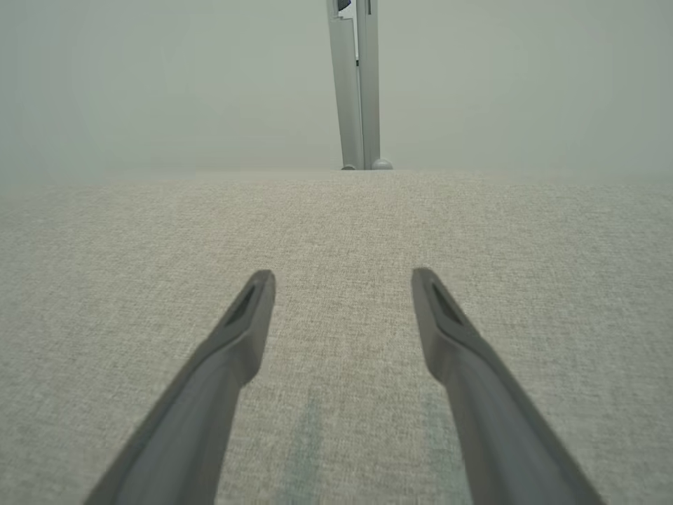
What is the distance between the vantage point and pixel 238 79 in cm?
58.6

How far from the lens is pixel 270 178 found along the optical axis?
338mm

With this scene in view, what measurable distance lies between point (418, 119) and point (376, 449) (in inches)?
21.75

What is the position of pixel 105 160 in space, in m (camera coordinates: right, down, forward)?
(-0.516, -0.206, 0.751)

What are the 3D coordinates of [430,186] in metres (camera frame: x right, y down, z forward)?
(0.079, -0.055, 0.291)

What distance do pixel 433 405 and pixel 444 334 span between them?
0.227 feet

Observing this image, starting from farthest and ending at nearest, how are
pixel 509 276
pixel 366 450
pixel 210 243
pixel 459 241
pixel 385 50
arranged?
pixel 385 50 → pixel 210 243 → pixel 459 241 → pixel 509 276 → pixel 366 450

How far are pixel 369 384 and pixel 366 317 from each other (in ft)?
0.12

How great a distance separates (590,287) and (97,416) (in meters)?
0.24

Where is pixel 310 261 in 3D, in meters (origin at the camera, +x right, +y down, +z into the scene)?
(-0.016, 0.006, 0.214)

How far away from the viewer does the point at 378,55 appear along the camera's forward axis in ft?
1.75

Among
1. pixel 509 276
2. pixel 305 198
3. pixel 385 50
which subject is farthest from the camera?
pixel 385 50

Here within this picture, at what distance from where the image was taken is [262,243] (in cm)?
23.4

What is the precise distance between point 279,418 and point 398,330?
0.219 ft

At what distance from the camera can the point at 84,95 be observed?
2.165 ft

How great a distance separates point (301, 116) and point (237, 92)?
120 mm

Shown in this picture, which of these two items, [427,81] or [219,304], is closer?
[219,304]

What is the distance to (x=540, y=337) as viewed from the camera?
158 millimetres

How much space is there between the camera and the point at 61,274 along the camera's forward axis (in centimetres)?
22.8

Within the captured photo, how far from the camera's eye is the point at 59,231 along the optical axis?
11.05 inches

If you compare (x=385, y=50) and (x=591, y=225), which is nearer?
(x=591, y=225)

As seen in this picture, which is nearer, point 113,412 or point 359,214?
point 113,412

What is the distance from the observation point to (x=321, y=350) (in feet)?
0.53
